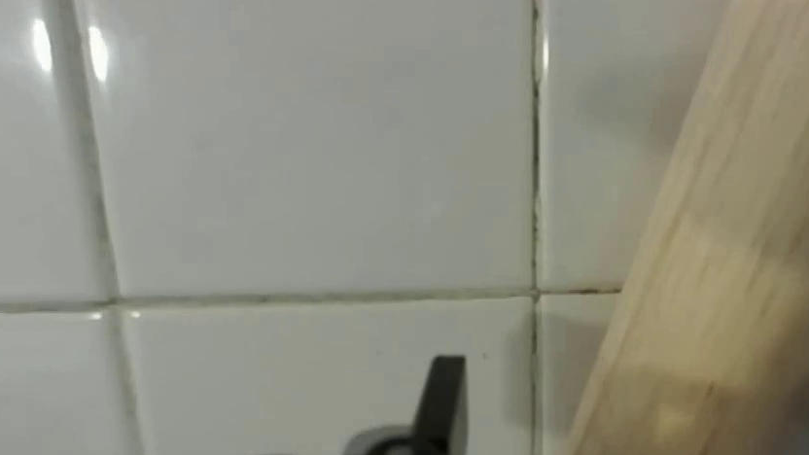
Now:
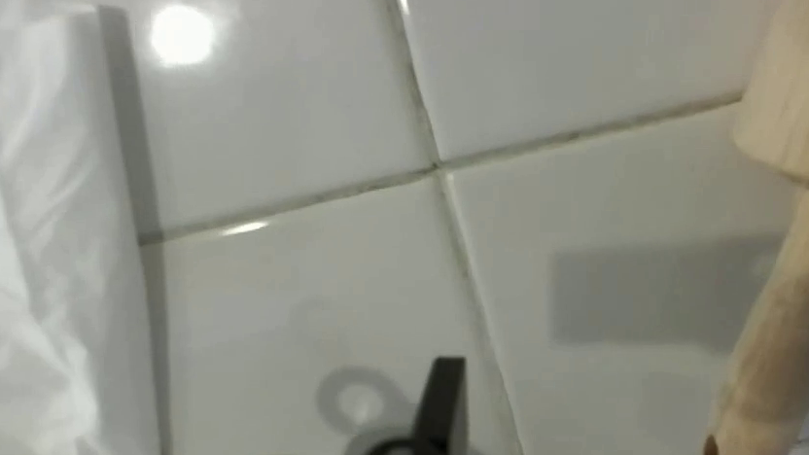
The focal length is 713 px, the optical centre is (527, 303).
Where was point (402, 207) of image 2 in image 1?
[70, 334]
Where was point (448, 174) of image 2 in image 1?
[127, 311]
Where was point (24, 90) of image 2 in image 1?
out of view
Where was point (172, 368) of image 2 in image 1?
out of view
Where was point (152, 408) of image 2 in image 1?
out of view
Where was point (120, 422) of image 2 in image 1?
out of view
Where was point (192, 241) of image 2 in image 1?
out of view
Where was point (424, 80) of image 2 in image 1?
[113, 216]
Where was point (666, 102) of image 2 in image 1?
[360, 285]
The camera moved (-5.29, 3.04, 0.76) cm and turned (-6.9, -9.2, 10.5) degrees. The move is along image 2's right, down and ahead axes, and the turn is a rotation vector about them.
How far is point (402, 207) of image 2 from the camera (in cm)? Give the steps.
Same point in image 1: (70, 334)
Lens distortion: small
Without the rotation = (70, 334) rotated by (6.9, 9.2, -10.5) degrees = (223, 315)
Parallax in x = 223 - 402 = -179 px
Pixels from centre = 223 - 527 = -304 px
Depth = (focal length · move right - pixels from centre · move ahead) / parallax = (713 · (-5.29) - (-304) · 0.76) / (-179) = (-3771.77 - (-231.04)) / (-179) = -3540.73 / (-179) = 19.8 cm
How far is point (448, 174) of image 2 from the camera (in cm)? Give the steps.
Same point in image 1: (127, 311)
Lens distortion: small
Without the rotation = (127, 311) rotated by (6.9, 9.2, -10.5) degrees = (266, 285)
Parallax in x = 266 - 448 = -182 px
Pixels from centre = 266 - 527 = -261 px
Depth = (focal length · move right - pixels from centre · move ahead) / parallax = (713 · (-5.29) - (-261) · 0.76) / (-182) = (-3771.77 - (-198.36)) / (-182) = -3573.41 / (-182) = 19.6 cm
